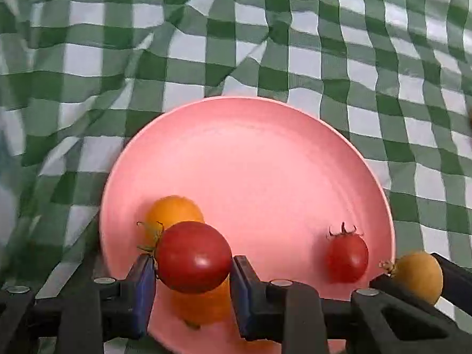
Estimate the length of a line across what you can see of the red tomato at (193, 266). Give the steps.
Real span: about 2.7 cm
Edges: (193, 221), (193, 293)
Apparent span = 293 - 221 = 72 px
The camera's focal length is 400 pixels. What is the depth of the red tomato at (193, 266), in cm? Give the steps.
Distance from the camera = focal length * real span / apparent span = 400 * 2.7 / 72 = 15.0 cm
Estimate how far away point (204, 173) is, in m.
0.282
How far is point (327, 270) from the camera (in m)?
0.253
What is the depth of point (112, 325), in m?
0.094
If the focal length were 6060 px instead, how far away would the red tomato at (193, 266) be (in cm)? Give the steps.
Distance from the camera = focal length * real span / apparent span = 6060 * 2.7 / 72 = 227.3 cm
